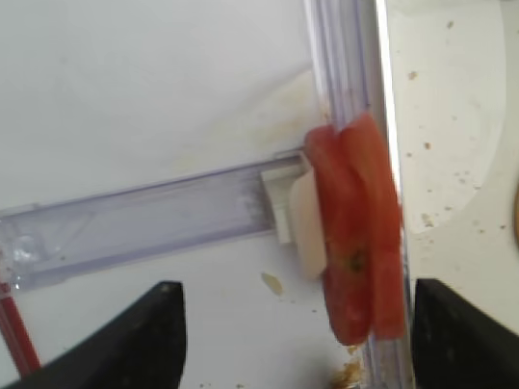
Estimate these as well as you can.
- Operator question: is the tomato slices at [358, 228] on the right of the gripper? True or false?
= true
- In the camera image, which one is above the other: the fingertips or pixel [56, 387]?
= the fingertips
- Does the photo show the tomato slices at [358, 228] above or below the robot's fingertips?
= above
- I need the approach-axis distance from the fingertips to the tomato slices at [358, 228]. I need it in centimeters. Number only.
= 5.0
